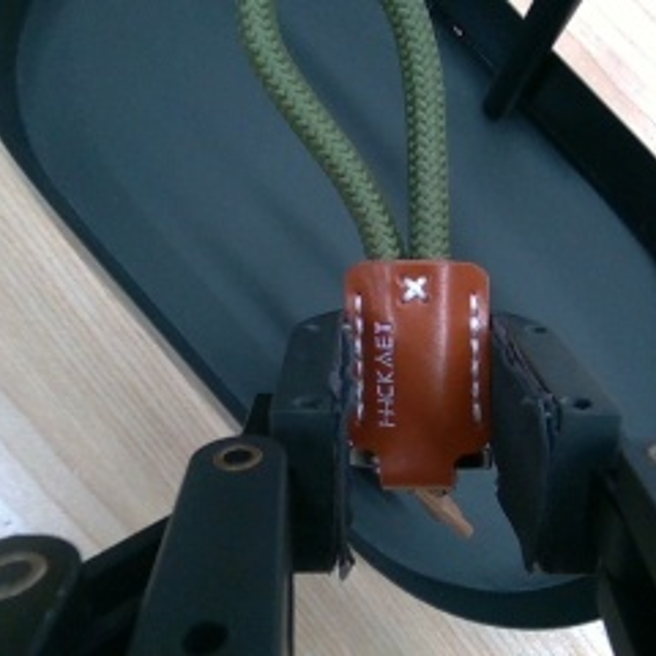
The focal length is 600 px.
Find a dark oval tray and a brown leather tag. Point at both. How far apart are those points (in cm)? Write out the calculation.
Dark oval tray: at (148, 140), depth: about 21.0 cm
Brown leather tag: at (414, 299), depth: about 9.0 cm
Gap across the image: about 10.5 cm
Depth gap = 21.0 - 9.0 = 12.0 cm
Total distance = sqrt(gap across the image^2 + depth gap^2) = sqrt(10.5^2 + 12.0^2) = 15.9 cm
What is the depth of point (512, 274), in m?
0.213
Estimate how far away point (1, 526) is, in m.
0.188
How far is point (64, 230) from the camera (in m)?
0.202
